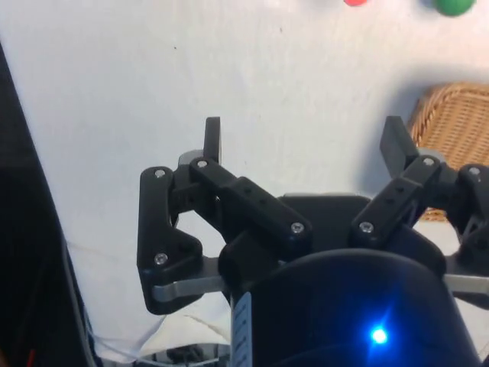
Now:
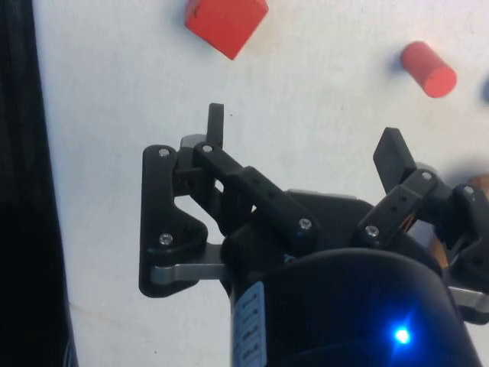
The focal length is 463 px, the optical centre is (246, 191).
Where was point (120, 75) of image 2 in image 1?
[63, 19]
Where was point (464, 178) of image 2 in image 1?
[418, 90]
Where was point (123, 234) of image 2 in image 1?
[100, 173]
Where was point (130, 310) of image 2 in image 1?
[122, 245]
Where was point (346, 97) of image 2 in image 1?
[282, 18]
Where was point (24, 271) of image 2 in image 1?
[54, 228]
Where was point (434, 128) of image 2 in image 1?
[377, 41]
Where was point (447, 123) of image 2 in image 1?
[389, 35]
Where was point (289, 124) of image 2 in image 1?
[233, 51]
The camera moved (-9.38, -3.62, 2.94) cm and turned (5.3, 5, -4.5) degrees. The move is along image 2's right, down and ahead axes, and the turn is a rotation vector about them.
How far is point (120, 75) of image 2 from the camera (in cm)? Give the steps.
Same point in image 1: (63, 19)
Lens distortion: small
Corrected for the turn = (63, 19) rotated by (-5.3, -5, 4.5) degrees = (34, 45)
Shift in x = 34 - 120 = -86 px
Pixels from centre = 34 - 246 = -212 px
Depth = (focal length * move right - pixels from centre * move ahead) / shift = (463 * (-9.38) - (-212) * 2.94) / (-86) = (-4342.94 - (-623.28)) / (-86) = -3719.66 / (-86) = 43.3 cm
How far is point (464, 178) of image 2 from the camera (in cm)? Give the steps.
Same point in image 1: (418, 90)
Lens distortion: small
Corrected for the turn = (418, 90) rotated by (-5.3, -5, 4.5) degrees = (377, 148)
Shift in x = 377 - 464 = -87 px
Pixels from centre = 377 - 246 = 131 px
Depth = (focal length * move right - pixels from centre * move ahead) / shift = (463 * (-9.38) - 131 * 2.94) / (-87) = (-4342.94 - 385.14) / (-87) = -4728.08 / (-87) = 54.3 cm
